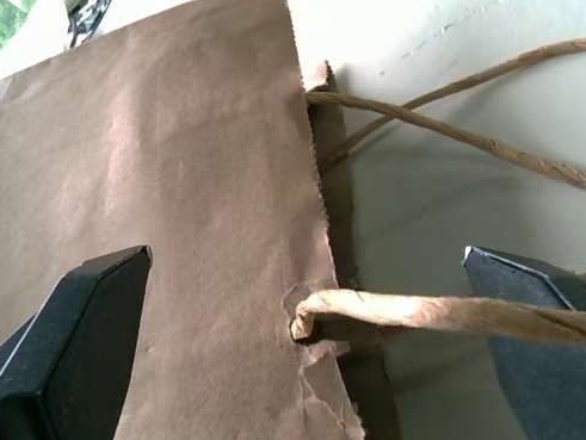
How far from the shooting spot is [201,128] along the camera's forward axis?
156 millimetres

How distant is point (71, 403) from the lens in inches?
2.47

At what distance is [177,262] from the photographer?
0.444 ft

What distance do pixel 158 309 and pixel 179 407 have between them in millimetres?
29

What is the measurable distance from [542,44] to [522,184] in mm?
47

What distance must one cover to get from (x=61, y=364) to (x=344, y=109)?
0.487 feet

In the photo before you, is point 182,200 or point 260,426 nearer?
point 260,426

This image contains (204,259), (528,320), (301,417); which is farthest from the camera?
(204,259)

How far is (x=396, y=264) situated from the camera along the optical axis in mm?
137

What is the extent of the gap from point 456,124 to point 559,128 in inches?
1.17

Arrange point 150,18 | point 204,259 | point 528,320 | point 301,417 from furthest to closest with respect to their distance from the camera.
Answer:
point 150,18 → point 204,259 → point 301,417 → point 528,320

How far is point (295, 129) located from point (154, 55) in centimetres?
7.1

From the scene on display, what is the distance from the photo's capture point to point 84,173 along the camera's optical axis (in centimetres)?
16.7

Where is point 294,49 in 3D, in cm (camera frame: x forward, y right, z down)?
(16.1, 0.0, -5.8)

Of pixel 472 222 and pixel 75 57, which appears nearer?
pixel 472 222

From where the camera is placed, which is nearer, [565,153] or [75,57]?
[565,153]

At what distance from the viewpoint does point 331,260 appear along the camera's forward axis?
12.1 centimetres

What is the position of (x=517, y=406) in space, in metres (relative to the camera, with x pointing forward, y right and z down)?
(0.085, 0.040, 0.034)

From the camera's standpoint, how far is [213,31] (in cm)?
17.4

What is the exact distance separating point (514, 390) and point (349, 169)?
9.9 cm

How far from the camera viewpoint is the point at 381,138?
0.546 feet

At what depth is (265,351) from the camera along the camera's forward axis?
0.374 ft

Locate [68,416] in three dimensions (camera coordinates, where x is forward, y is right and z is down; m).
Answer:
(0.062, -0.031, 0.027)
